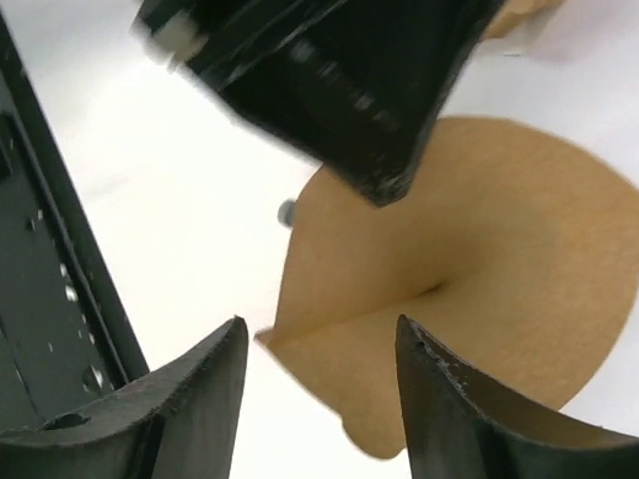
<question>Give the 3D distance separating the point at (74, 342) and the point at (575, 401). Tell me briefly.</question>
<answer>Straight line: 36.1 centimetres.</answer>
<question>quick q: the point at (36, 235) under 20 centimetres from the cam?</question>
<answer>No.</answer>
<question>Work out how far the point at (313, 178) is from the camera's viewpoint. Answer in a sentence.</question>
<answer>The camera is 15.4 centimetres from the point at (313, 178).</answer>
<question>What depth does the camera see the point at (243, 459) at? Answer in a sentence.</question>
<answer>I'd say 34.3 centimetres.</answer>
